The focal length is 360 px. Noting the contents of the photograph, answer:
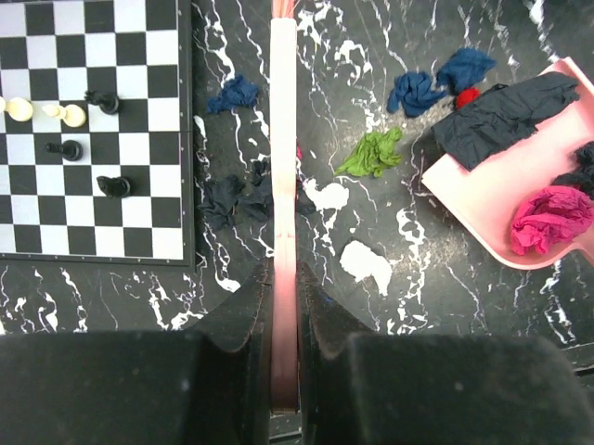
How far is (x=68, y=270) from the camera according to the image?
0.457m

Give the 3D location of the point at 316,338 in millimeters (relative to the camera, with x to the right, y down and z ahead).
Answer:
(5, 22, 71)

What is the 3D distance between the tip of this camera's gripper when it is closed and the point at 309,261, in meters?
0.272

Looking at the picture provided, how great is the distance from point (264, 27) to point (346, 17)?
8.9 cm

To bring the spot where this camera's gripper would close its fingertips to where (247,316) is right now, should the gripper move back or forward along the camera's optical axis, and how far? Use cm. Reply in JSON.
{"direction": "back", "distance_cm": 6.2}

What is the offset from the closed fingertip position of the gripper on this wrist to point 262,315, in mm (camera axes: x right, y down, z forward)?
(-5, 4, -58)

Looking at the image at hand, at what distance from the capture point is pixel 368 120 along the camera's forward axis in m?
0.394

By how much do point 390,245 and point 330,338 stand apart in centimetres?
35.1

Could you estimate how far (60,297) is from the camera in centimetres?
46.3

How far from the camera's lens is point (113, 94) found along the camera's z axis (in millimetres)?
394

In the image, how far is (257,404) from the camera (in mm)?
82

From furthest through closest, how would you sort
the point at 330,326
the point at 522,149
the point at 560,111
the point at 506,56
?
1. the point at 506,56
2. the point at 522,149
3. the point at 560,111
4. the point at 330,326

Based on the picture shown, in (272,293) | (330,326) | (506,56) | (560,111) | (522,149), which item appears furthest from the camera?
(506,56)

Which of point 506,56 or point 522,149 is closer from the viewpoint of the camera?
point 522,149

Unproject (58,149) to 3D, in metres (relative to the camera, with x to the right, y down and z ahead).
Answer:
(-0.249, -0.081, 0.385)

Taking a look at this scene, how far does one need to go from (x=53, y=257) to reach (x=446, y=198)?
44.4cm

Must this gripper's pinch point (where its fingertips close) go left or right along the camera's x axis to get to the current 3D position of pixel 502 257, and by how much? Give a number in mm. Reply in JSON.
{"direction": "right", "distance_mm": 184}

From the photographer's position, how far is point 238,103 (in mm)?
395

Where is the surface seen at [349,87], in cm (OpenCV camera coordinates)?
(6.4, -14.9, 39.2)

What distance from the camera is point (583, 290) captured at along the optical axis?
388mm

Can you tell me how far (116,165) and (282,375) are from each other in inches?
14.77

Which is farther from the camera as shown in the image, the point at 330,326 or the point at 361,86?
the point at 361,86

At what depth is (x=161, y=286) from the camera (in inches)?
17.51

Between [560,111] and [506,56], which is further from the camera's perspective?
[506,56]

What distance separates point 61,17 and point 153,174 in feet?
0.660

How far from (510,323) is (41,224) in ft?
1.819

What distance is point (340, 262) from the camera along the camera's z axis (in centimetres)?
41.5
